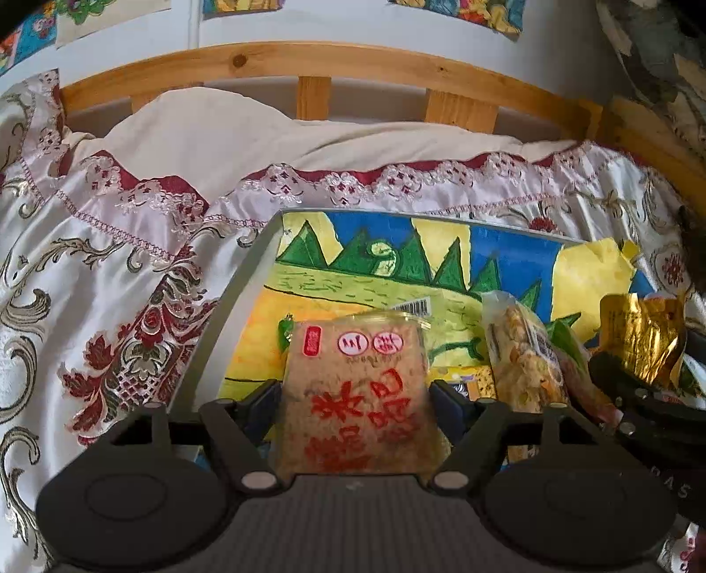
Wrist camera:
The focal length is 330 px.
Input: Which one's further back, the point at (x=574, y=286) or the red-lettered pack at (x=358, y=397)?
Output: the point at (x=574, y=286)
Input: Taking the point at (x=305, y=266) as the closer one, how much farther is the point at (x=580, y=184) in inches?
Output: 2.7 in
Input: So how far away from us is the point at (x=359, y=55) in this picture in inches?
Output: 14.0 in
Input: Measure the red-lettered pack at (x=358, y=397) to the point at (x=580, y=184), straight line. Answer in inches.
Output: 16.5 in
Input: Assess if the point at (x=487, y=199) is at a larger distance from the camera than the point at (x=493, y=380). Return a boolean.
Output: true
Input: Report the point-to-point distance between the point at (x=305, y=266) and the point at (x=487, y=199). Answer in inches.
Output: 9.1 in
